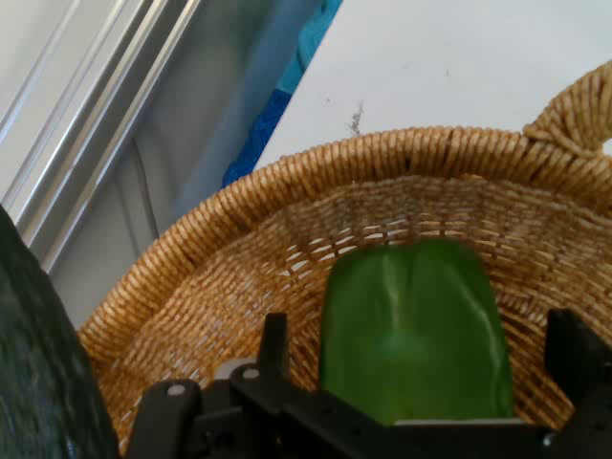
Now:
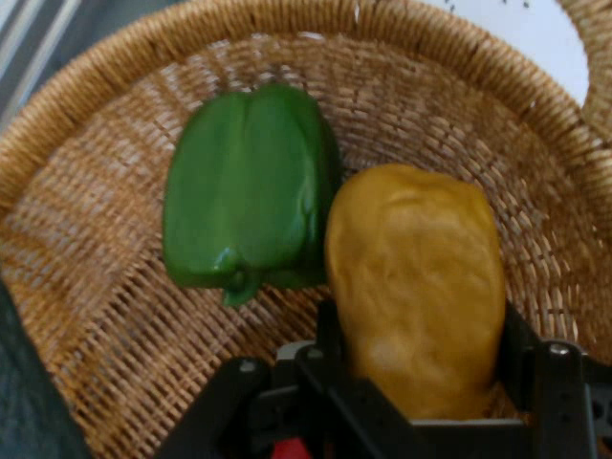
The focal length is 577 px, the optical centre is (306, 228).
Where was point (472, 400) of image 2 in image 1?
out of view
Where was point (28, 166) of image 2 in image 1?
[142, 309]
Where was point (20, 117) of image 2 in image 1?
[141, 260]
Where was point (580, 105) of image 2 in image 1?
out of view
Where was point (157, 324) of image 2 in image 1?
out of view
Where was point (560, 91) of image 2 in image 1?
out of view
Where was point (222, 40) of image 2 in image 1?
[364, 177]
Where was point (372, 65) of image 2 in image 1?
[536, 207]
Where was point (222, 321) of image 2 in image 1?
out of view
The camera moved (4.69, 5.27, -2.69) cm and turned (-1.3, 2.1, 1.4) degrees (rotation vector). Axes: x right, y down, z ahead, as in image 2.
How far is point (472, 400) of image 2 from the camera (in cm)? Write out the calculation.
Match in image 1: out of view, so can't triangulate
Depth by eye ~ 15.7 cm
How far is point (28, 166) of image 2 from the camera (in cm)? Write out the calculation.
Match in image 1: (142, 309)
Lens distortion: small
Corrected for the turn = (142, 309) rotated by (1.3, -2.1, -1.4) degrees = (121, 301)
Shift in y = 301 - 166 = 135 px
Pixels from centre = 301 - 228 = 73 px
Depth = (focal length * move down - pixels from centre * move ahead) / shift = (577 * 5.27 - 73 * (-2.69)) / 135 = (3040.79 - (-196.37)) / 135 = 3237.16 / 135 = 24.0 cm
